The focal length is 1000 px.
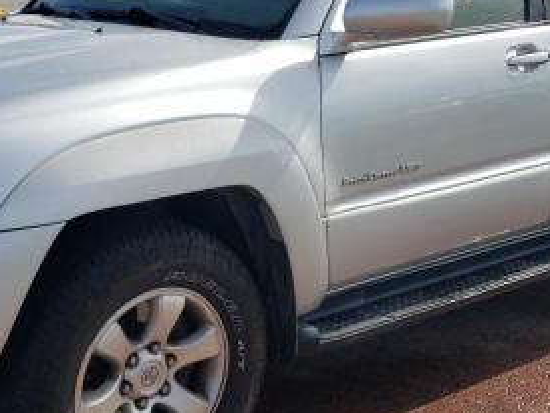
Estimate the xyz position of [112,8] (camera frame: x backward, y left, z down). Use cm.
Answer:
(-360, 59, -72)

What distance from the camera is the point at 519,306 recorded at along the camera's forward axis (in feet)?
15.8

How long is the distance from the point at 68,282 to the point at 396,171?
1187 mm

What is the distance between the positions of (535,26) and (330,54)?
1.03m

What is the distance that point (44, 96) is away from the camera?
253cm

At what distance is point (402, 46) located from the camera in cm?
323

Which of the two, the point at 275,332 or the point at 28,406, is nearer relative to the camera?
the point at 28,406

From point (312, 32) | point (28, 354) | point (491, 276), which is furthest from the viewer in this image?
point (491, 276)

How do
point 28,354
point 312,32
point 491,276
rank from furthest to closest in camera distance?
1. point 491,276
2. point 312,32
3. point 28,354

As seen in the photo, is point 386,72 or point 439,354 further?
point 439,354

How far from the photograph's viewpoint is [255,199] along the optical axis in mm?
2913

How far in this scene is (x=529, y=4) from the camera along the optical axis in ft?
12.2

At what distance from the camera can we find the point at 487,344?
4.31 meters

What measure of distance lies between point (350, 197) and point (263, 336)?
504mm

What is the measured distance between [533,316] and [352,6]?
2.23 meters

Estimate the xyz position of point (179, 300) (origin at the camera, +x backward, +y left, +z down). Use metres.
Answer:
(-2.76, 0.26, 0.26)

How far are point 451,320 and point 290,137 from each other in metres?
1.98

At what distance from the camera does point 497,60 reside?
3.50 metres

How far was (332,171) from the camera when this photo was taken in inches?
120

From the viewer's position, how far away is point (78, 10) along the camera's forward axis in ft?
12.1

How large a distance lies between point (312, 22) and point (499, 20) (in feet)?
2.93

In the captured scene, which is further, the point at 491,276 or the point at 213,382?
the point at 491,276

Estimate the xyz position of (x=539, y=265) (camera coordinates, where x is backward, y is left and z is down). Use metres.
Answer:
(-3.82, -0.99, 0.22)
